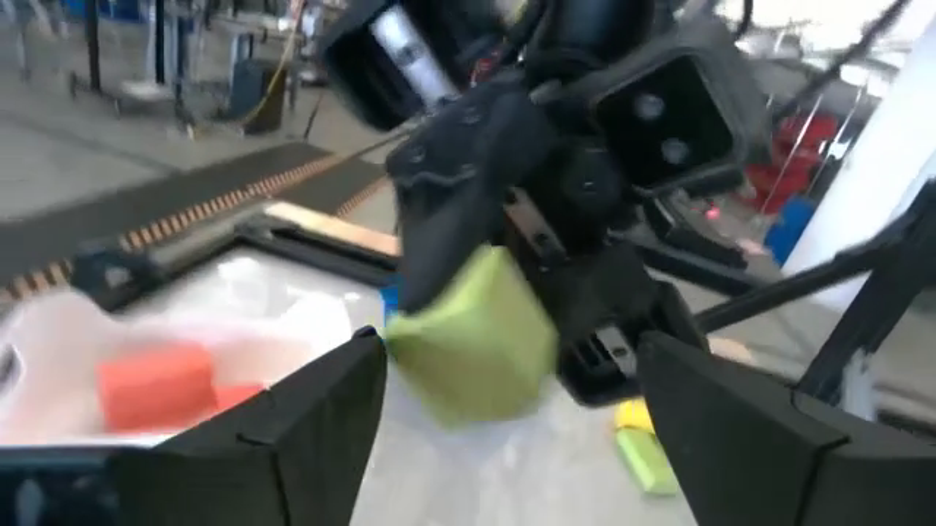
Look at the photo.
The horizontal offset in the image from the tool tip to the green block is 1.1 cm left.
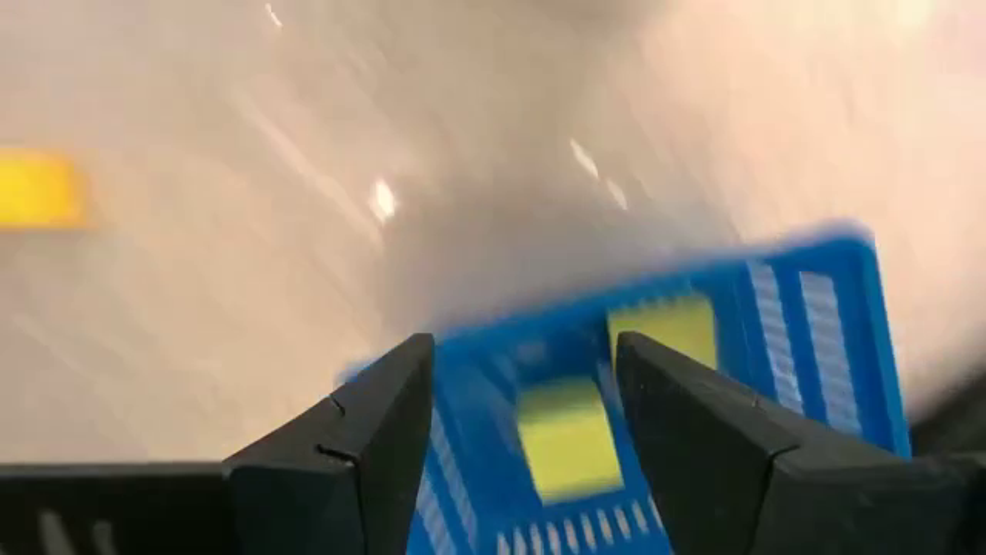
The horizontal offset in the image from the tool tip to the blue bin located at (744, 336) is 9.0 cm right.
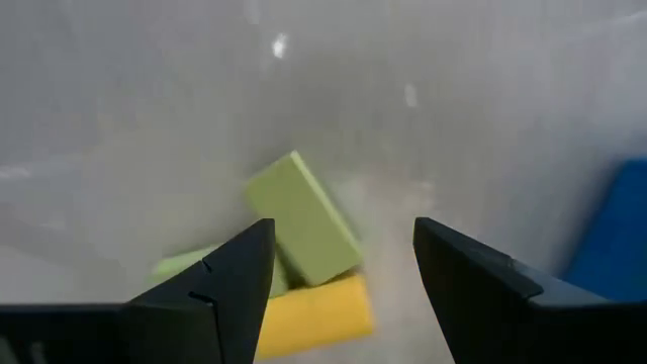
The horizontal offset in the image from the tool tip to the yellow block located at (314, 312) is 1.4 cm left.
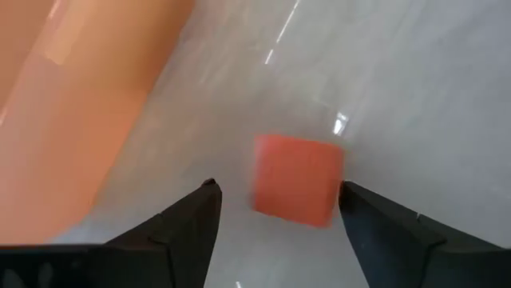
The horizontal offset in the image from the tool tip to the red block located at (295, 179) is 0.6 cm right.
